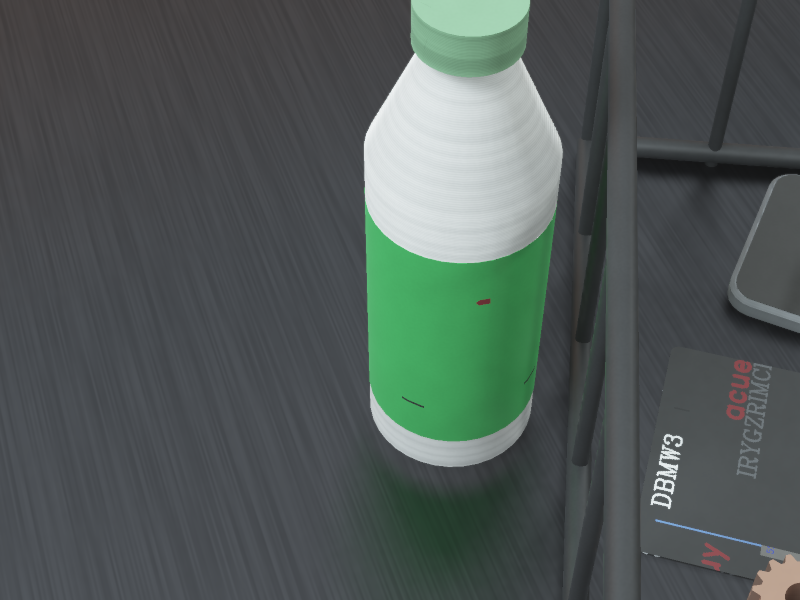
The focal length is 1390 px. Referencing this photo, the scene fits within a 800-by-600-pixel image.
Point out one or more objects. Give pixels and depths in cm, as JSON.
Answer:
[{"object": "bottle", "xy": [459, 235], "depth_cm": 37.7}]

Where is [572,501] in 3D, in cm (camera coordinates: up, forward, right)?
(-6.4, 44.5, 5.5)

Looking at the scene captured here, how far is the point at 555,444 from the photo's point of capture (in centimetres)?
46.9

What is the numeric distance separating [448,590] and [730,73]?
0.222 meters

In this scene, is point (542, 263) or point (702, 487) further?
point (702, 487)

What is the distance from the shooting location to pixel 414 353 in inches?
16.61

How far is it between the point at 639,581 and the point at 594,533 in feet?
0.283

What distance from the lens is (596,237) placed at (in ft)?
1.458

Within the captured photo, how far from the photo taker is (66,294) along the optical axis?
20.15 inches

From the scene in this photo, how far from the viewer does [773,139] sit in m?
0.566

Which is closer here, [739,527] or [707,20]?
[739,527]

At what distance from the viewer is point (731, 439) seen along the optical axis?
1.541 feet

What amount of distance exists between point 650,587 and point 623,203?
0.134 m

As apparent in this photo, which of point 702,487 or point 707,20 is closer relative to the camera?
point 702,487

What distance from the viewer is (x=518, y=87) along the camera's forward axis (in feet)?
1.193

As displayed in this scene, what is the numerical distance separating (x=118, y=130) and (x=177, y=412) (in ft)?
0.480

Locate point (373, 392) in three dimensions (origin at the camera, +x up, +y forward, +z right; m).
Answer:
(-0.031, 0.463, -0.009)

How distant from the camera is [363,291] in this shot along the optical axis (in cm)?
51.3
